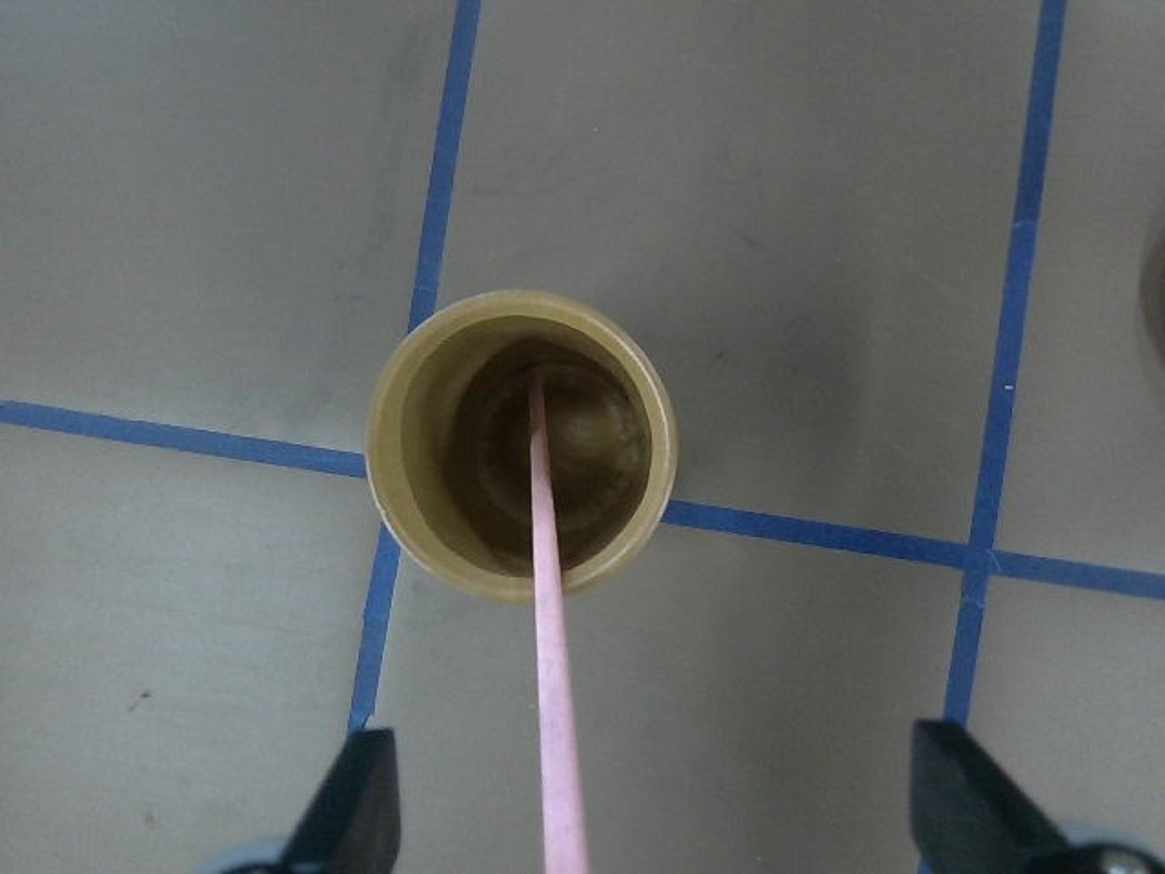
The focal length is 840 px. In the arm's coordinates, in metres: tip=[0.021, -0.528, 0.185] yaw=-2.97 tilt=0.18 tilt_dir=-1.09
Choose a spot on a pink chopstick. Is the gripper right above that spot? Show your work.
Pink chopstick: at (565, 827)
Where the gripper would land: (643, 613)
Error right in the image: about -0.016 m
Error up in the image: about -0.012 m
Image right, in the arm's axes = (cos(yaw), sin(yaw)) = (cos(-2.97), sin(-2.97)) = (-0.985, -0.171)
Image up, in the arm's axes = (-sin(yaw), cos(yaw)) = (0.171, -0.985)
Move = error right * image right + error up * image up = -0.016 * (-0.985, -0.171) + (-0.012) * (0.171, -0.985) = (0.014, 0.015) m
Target = tip + move = (0.021, -0.528) + (0.014, 0.015) = (0.035, -0.513) m
Distance to move = sqrt(0.014^2 + 0.015^2) = 0.021 m
Lined up (within 0.02 m)? 0.021 >= 0.02, so no
